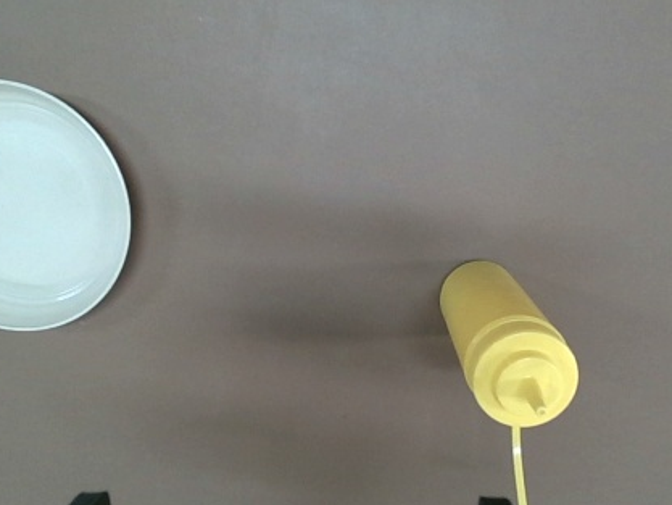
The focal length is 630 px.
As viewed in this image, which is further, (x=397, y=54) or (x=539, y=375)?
(x=397, y=54)

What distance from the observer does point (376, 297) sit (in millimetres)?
519

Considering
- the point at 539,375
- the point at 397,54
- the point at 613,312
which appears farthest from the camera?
the point at 613,312

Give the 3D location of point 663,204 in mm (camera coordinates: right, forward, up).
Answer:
(260, 493, 38)

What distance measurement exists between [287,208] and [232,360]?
0.141 meters

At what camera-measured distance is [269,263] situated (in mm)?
517

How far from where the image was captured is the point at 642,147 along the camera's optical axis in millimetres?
485

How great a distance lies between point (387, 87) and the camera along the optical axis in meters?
0.483

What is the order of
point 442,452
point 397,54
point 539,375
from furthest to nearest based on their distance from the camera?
point 442,452 > point 397,54 > point 539,375

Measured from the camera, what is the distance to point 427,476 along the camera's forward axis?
21.81 inches

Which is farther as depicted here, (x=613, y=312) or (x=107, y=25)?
(x=613, y=312)

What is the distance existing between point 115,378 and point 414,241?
0.944ft

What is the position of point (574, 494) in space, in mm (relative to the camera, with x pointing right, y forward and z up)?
(217, 552, -220)

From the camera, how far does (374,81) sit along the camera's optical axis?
0.483 meters

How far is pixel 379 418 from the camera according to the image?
0.544 metres

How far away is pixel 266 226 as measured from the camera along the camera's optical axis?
20.10 inches

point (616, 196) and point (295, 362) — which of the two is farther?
point (295, 362)

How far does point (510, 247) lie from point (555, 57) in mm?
148

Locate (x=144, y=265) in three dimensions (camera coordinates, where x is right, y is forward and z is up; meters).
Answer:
(-0.160, 0.522, -0.011)

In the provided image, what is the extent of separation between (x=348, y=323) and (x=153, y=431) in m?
0.205

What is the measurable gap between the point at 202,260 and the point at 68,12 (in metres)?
0.214

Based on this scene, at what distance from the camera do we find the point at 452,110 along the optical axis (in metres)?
0.485

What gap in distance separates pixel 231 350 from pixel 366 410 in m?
0.129
